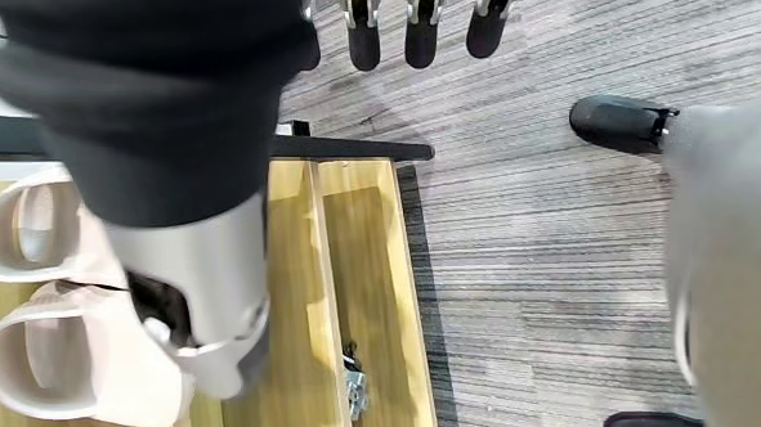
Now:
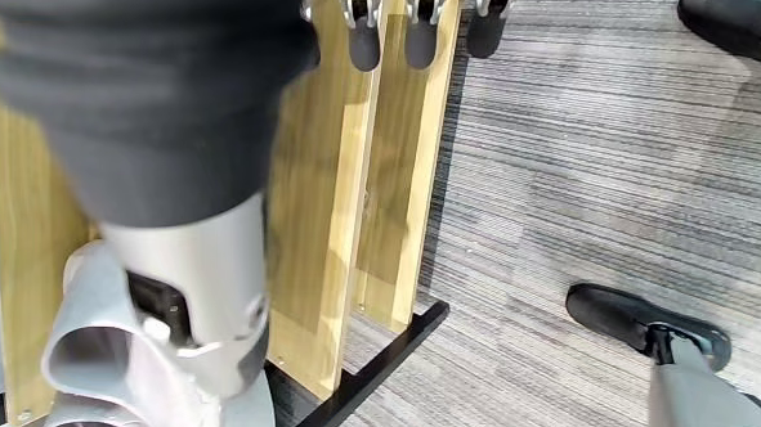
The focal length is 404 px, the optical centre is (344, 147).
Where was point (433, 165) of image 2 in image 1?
[419, 324]
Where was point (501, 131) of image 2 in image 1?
[473, 269]
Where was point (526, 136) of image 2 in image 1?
[497, 268]
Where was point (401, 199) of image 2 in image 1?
[399, 371]
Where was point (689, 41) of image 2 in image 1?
[593, 152]
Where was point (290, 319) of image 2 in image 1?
out of view
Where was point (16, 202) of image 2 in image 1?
out of view
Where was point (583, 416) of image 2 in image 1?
out of view
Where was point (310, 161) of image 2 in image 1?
[288, 367]
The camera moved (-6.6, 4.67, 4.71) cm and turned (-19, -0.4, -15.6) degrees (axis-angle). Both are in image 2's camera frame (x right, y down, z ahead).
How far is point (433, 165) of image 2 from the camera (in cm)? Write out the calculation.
In image 1: (419, 324)
Lens distortion: small
With the camera's turn undone = (419, 324) rotated by (19, 0.4, 15.6) degrees = (386, 194)
Parallax in x = 386 − 433 = -47 px
Pixels from centre = 386 − 344 = 42 px
Depth = (focal length × move right − pixels from centre × move ahead) / parallax = (404 × (-6.6) − 42 × 4.71) / (-47) = (-2666.4 − 197.82) / (-47) = -2864.22 / (-47) = 60.9 cm
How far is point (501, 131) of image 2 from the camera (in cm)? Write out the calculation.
In image 1: (473, 269)
Lens distortion: small
With the camera's turn undone = (473, 269) rotated by (19, 0.4, 15.6) degrees = (451, 162)
Parallax in x = 451 − 501 = -50 px
Pixels from centre = 451 − 344 = 107 px
Depth = (focal length × move right − pixels from centre × move ahead) / parallax = (404 × (-6.6) − 107 × 4.71) / (-50) = (-2666.4 − 503.97) / (-50) = -3170.37 / (-50) = 63.4 cm
